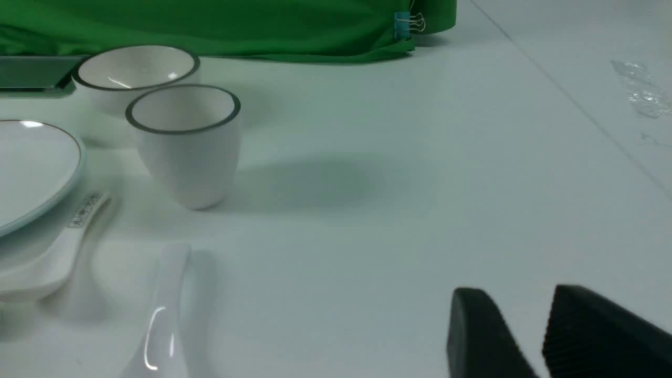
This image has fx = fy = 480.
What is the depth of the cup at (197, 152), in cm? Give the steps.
Real span ≈ 9.5 cm
Edge pixels: (174, 86), (215, 203)
Span in pixels = √((215 - 174)² + (203 - 86)²) = 124 px
Distance from the camera = focal length × real span / span in pixels = 480 × 9.5 / 124 = 36.8 cm
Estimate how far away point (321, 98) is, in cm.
54.5
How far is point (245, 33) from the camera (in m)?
0.616
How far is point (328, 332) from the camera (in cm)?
28.4
